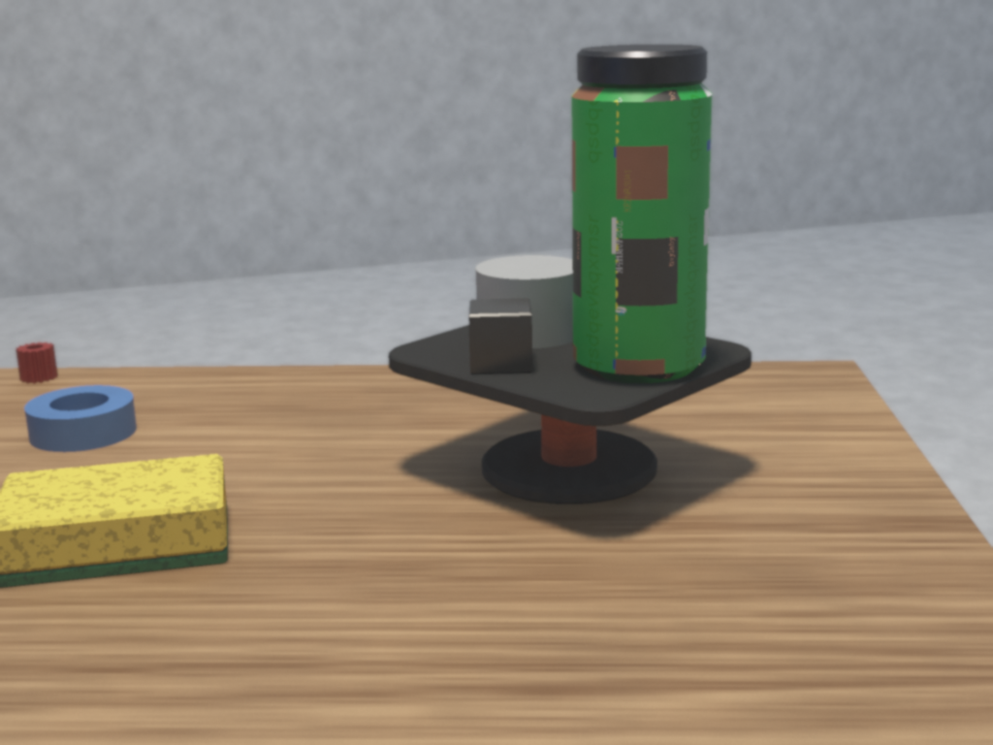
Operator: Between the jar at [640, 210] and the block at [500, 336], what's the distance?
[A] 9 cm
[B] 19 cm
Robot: A
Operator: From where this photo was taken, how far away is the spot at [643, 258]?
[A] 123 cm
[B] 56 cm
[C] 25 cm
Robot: B
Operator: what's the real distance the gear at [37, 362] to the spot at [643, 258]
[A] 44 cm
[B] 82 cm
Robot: A
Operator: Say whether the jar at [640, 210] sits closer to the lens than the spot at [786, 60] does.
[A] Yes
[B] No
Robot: A
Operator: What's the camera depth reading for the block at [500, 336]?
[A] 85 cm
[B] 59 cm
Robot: B
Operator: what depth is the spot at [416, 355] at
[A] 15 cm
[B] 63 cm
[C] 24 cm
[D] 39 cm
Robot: B
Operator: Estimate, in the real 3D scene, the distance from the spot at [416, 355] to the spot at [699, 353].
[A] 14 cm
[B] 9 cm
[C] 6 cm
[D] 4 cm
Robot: A
